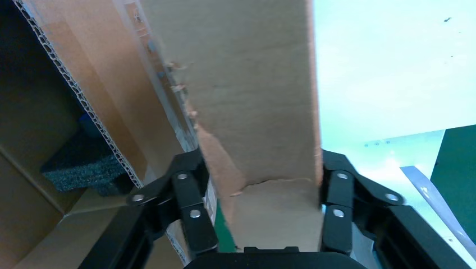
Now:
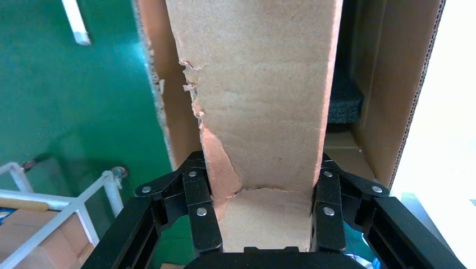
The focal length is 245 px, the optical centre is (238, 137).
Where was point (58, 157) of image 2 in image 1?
out of view
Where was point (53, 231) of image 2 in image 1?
out of view
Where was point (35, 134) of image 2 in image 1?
out of view
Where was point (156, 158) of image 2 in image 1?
hidden
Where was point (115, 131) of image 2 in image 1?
hidden
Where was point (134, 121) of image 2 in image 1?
hidden
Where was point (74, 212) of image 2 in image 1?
out of view
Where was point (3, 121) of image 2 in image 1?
out of view
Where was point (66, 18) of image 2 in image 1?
out of view
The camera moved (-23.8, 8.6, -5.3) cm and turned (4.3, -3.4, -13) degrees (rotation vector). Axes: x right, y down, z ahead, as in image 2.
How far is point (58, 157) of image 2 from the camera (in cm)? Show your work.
In image 1: out of view, so can't triangulate
Estimated depth ≈ 148.5 cm
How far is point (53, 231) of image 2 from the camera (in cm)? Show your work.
In image 1: out of view, so can't triangulate
Estimated depth ≈ 97.5 cm
